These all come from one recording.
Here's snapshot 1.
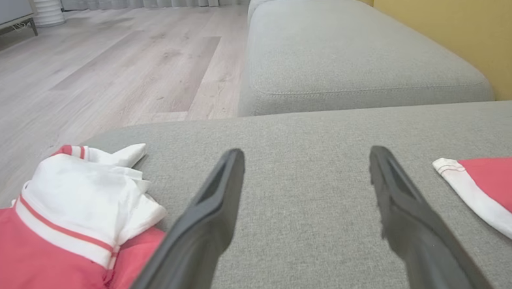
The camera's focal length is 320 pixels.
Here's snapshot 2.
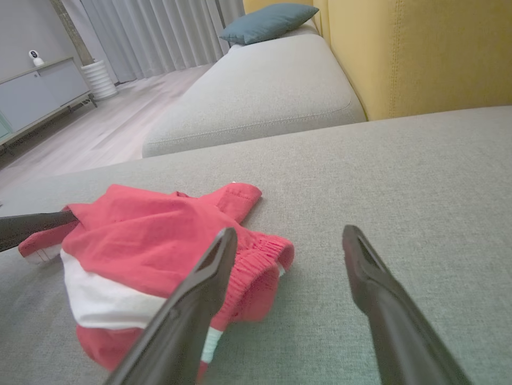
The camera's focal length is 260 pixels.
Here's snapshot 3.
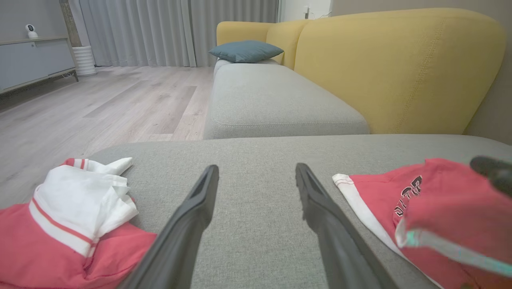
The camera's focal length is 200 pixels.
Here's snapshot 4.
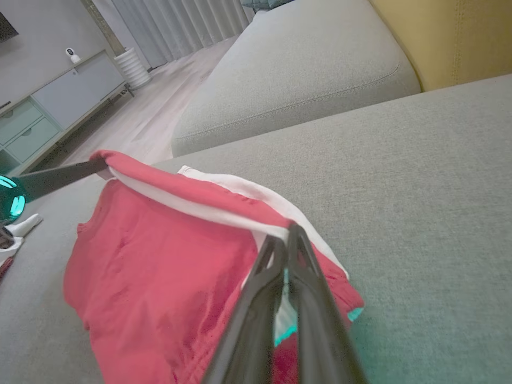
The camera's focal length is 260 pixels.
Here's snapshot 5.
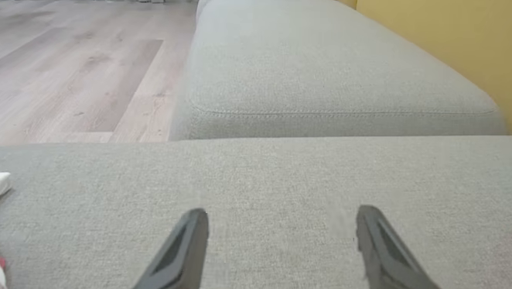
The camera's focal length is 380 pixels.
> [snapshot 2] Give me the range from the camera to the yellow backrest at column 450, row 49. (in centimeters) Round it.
approximately 41 cm
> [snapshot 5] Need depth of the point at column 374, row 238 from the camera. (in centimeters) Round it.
approximately 9 cm
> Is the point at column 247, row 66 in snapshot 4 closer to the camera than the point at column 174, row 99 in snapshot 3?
yes
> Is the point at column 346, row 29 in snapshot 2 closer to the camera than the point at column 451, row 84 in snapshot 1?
no
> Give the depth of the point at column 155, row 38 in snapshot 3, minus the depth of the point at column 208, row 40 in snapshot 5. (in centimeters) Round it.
225 cm
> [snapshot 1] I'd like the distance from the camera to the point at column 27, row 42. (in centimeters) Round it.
approximately 252 cm
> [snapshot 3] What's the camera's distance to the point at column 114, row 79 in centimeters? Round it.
approximately 247 cm
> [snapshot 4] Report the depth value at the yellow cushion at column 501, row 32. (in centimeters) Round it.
approximately 32 cm
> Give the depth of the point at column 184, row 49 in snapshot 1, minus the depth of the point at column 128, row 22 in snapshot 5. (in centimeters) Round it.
-63 cm
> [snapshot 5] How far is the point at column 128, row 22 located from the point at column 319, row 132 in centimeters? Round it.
approximately 255 cm
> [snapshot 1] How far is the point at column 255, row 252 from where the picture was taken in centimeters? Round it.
approximately 26 cm
